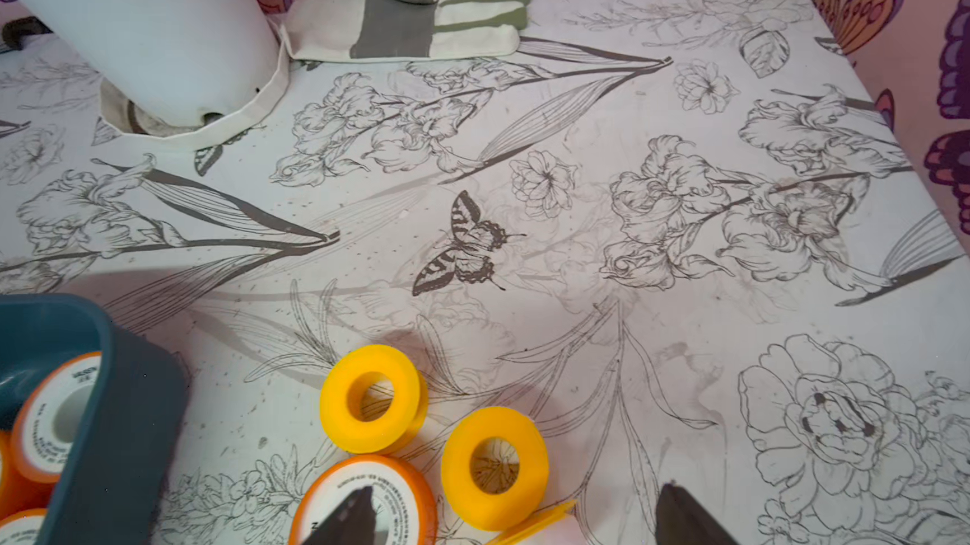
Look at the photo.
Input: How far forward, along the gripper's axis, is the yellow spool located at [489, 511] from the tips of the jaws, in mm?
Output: Roughly 66 mm
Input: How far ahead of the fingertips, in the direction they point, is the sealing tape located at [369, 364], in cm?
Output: Roughly 12 cm
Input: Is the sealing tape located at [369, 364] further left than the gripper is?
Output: Yes
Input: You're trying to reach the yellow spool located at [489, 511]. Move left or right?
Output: Left
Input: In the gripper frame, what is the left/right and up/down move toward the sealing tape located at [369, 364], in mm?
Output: Left: 90 mm and down: 48 mm
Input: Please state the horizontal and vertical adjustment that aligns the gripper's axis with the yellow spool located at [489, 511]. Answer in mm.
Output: Left: 15 mm and down: 92 mm
